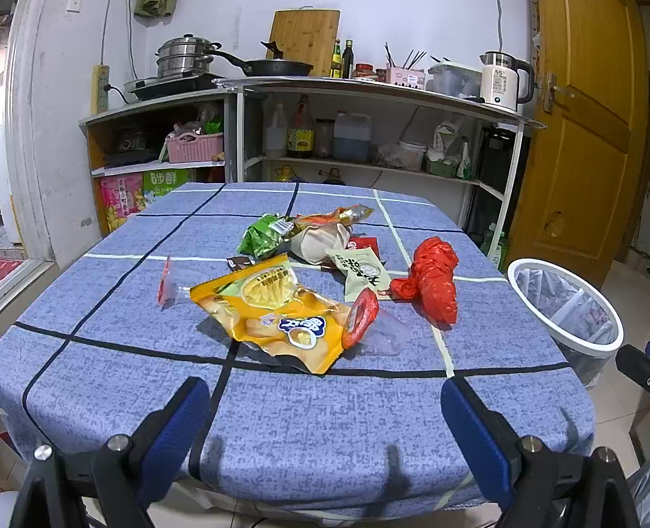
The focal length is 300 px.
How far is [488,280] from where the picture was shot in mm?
347

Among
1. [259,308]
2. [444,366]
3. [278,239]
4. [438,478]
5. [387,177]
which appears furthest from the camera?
[387,177]

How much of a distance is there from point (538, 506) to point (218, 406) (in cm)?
18.0

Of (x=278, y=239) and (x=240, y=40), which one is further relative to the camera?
(x=240, y=40)

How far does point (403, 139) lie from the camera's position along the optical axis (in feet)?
4.410

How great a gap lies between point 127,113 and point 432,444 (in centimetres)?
133.2

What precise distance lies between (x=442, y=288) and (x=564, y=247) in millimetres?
1359

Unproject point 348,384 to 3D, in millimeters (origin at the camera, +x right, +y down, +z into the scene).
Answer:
(16, 82, 195)

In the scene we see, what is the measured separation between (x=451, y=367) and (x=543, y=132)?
48.10 inches

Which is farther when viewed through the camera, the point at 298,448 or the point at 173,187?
the point at 173,187

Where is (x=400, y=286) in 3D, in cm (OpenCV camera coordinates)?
(7.3, 2.2, 28.9)

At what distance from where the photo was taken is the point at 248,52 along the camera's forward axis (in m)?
1.180

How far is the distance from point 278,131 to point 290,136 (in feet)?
0.191

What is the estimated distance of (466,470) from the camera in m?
0.137

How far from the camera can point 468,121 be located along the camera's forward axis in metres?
1.225

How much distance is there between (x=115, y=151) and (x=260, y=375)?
1379 mm

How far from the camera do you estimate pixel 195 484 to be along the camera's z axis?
13.4 centimetres

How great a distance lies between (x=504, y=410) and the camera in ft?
0.573

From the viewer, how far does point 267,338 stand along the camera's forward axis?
205 millimetres

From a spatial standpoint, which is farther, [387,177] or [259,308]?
[387,177]

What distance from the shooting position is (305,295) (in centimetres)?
26.5

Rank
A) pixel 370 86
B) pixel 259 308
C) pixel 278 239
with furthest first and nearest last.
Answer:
pixel 370 86 > pixel 278 239 > pixel 259 308

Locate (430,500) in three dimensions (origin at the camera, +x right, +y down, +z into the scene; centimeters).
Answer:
(6.9, 14.8, 14.1)
